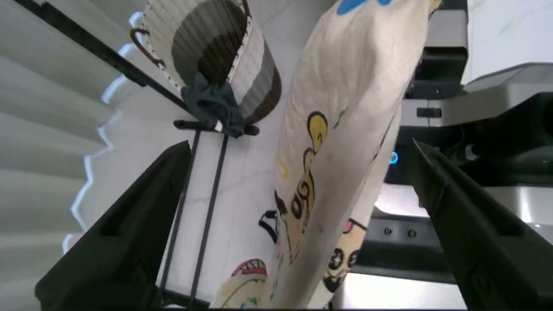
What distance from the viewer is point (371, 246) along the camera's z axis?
318 millimetres

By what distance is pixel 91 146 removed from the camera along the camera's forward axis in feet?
4.29

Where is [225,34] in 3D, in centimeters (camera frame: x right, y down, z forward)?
(-21.1, -51.7, 115.7)

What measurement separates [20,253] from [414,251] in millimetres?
1460

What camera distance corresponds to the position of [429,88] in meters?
0.36

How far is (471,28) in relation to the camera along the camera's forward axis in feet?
3.45

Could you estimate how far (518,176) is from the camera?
259 millimetres

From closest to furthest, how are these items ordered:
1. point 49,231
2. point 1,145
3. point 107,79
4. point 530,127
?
1. point 530,127
2. point 1,145
3. point 49,231
4. point 107,79

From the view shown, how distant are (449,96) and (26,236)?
4.825 feet

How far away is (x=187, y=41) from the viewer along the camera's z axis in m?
1.06

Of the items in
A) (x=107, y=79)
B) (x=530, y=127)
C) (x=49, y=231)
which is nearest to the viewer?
(x=530, y=127)

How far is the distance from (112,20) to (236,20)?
71.2cm

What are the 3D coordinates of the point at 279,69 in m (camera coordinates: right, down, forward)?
(0.017, -0.389, 1.226)

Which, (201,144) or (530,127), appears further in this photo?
(201,144)

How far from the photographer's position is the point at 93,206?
1.31 metres

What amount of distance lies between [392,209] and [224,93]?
0.57 m

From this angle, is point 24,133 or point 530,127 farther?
point 24,133

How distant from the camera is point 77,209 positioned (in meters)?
1.32

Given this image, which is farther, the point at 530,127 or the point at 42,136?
the point at 42,136

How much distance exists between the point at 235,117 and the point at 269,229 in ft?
1.59

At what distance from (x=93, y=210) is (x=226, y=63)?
92.5 cm

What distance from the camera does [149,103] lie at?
1.37 metres

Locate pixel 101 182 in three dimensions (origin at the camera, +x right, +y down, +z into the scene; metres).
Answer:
(-0.836, 0.117, 1.332)
